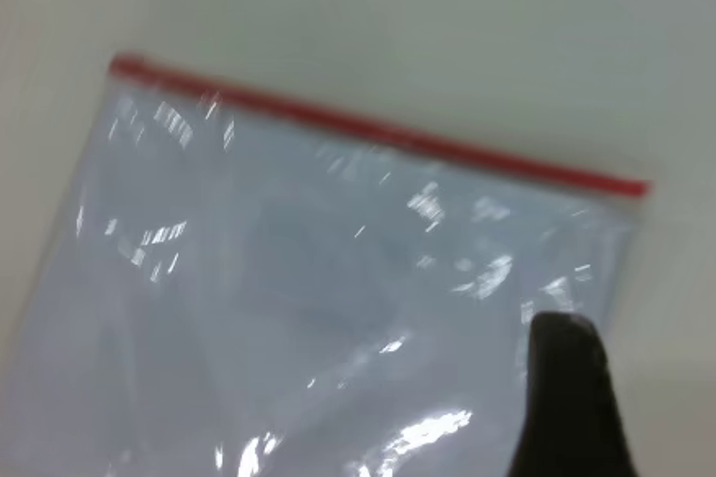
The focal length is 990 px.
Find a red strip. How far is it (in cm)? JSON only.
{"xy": [128, 67], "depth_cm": 60.5}
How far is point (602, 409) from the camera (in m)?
0.098
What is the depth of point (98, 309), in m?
0.568
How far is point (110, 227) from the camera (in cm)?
58.0
